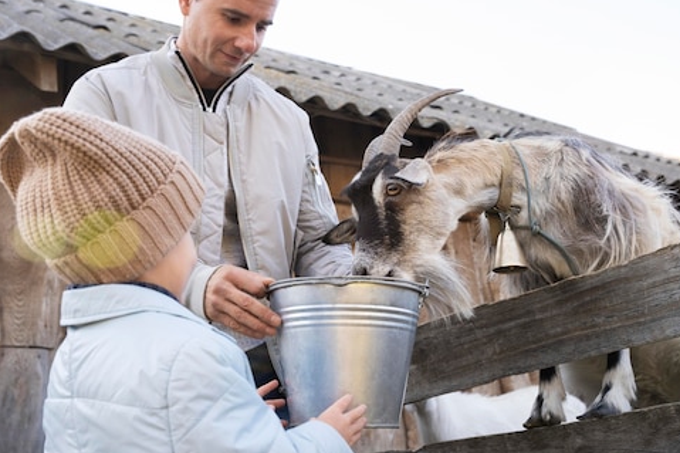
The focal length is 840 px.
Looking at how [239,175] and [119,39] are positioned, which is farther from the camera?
[119,39]

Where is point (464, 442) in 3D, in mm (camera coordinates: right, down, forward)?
(454, 785, 3042)

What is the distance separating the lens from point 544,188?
11.5ft

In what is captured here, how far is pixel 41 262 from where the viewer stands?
484 centimetres

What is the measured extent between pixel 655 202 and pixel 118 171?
8.35ft

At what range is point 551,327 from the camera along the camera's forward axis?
280 centimetres

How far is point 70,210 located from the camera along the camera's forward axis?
5.85 ft

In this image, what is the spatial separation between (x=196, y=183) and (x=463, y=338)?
61.6 inches

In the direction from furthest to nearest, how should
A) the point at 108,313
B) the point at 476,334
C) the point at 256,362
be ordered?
the point at 476,334 → the point at 256,362 → the point at 108,313

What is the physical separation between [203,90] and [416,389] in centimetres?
148

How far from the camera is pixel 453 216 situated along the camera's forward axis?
3.60 m

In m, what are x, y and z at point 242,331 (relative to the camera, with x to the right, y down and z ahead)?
(-0.25, 0.27, 2.18)

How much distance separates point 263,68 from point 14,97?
178cm

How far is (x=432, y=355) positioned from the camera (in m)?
3.36

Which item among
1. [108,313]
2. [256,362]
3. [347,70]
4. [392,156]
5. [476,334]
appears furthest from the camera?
[347,70]

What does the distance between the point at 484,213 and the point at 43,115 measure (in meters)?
2.35

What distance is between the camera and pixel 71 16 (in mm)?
5720

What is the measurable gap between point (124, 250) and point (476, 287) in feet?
16.7

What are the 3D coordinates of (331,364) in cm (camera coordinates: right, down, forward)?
(-2, 33, 200)

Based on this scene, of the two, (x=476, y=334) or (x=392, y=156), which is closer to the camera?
(x=476, y=334)

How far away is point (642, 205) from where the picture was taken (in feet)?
11.5

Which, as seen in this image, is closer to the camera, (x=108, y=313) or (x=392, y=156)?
(x=108, y=313)

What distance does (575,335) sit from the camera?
8.89ft
